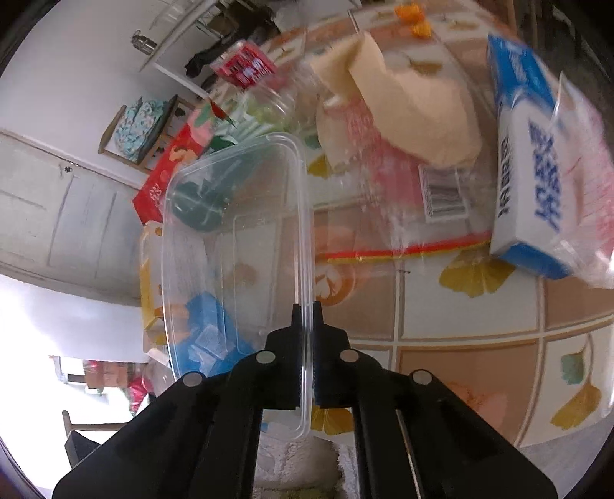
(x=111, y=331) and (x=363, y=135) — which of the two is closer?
(x=363, y=135)

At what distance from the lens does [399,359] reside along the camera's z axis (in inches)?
4.28

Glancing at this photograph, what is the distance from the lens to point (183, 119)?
119.1 cm

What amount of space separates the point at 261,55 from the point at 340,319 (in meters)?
0.298

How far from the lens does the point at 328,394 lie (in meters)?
0.067

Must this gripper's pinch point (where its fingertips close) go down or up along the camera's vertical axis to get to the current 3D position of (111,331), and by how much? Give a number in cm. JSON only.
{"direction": "down", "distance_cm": 46.2}

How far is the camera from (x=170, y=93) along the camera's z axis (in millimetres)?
1188

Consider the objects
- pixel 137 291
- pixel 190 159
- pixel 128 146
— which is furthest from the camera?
pixel 137 291

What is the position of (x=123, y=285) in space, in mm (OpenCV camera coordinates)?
(-1287, 226, 1312)

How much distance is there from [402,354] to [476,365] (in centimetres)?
4.2

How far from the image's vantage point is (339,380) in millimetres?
71

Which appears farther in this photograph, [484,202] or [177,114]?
[177,114]

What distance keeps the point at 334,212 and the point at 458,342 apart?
0.363 feet

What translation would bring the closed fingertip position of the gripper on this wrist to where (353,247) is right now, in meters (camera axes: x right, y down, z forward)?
(0.029, -0.040, 0.012)

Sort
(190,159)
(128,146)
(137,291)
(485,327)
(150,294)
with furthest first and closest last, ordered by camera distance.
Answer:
(137,291)
(128,146)
(190,159)
(150,294)
(485,327)

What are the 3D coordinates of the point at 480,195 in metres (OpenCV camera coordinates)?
(0.099, -0.033, 0.103)

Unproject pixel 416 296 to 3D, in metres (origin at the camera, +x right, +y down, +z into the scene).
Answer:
(0.059, 0.023, 0.113)

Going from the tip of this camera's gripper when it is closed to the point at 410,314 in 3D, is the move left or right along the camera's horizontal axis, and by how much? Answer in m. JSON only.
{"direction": "right", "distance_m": 0.055}

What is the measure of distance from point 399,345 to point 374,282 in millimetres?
38

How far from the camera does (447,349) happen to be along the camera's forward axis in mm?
96

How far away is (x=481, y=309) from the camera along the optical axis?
92 mm

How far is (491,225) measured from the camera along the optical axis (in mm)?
97

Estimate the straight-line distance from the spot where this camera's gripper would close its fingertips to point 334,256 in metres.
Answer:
0.043

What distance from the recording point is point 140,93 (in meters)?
1.020

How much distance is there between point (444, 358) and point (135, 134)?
1.595m

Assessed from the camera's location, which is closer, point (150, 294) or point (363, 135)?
point (363, 135)
